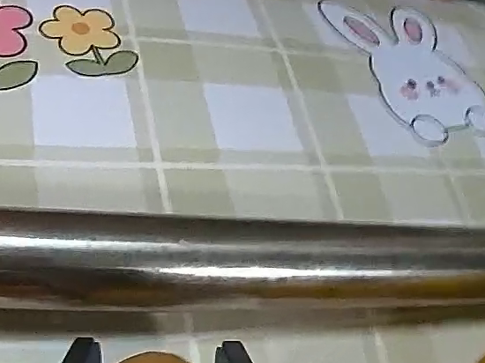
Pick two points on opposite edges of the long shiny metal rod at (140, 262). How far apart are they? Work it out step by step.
Real size ≈ 2.6 cm
Endpoints: (138, 311), (142, 215)
Size in pixels = sqrt((142 - 138)^2 + (311 - 215)^2) = 96 px
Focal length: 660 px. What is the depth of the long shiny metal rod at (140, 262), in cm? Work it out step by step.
Distance from the camera = focal length * real size / size in pixels = 660 * 2.6 / 96 = 17.9 cm
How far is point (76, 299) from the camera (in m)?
0.171
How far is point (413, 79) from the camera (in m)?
0.287
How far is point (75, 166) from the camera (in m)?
0.213
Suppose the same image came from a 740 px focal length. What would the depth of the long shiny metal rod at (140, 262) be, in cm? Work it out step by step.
Distance from the camera = focal length * real size / size in pixels = 740 * 2.6 / 96 = 20.0 cm
